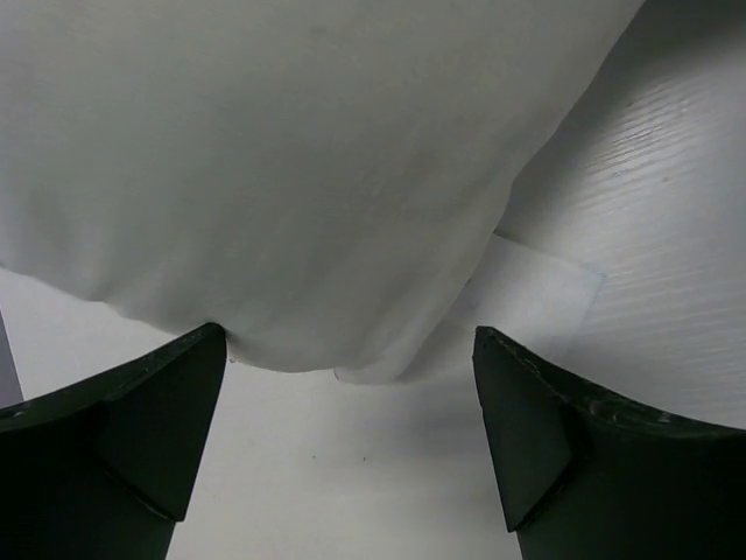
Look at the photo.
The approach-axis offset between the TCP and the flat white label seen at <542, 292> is 48 mm.
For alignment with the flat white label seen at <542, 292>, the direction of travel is right.
